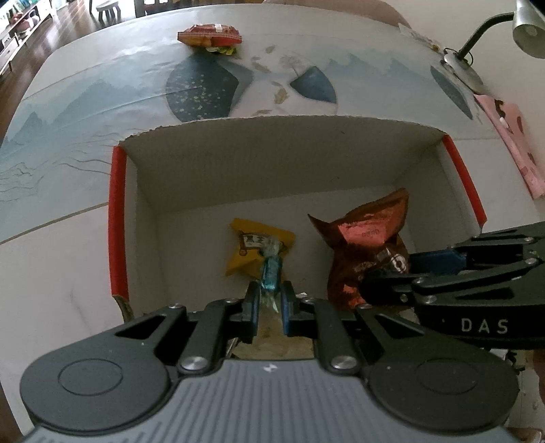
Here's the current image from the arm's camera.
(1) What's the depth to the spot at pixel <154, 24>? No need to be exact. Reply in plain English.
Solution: Depth: 36 centimetres.
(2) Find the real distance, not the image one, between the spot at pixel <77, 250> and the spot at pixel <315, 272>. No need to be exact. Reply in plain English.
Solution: Somewhere around 24 centimetres.
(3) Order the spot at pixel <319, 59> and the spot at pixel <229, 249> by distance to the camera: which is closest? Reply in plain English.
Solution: It looks like the spot at pixel <229, 249> is nearer.
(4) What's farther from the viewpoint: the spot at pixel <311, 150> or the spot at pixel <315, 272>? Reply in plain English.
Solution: The spot at pixel <315, 272> is deeper.
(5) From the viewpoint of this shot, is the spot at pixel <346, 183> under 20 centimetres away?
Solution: no
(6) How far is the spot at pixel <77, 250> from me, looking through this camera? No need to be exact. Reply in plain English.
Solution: Roughly 21 centimetres from the viewpoint.
